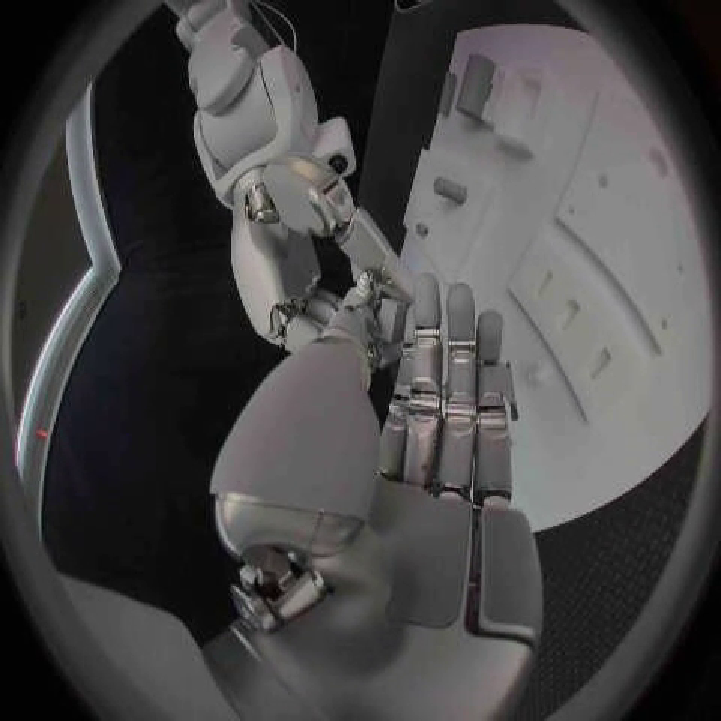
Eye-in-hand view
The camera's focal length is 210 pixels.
camera-to-point (479,155) distance: 0.148 meters.
point (496,158) distance to camera: 0.131 meters.
farthest of point (523,200) and point (457,269): Point (457,269).
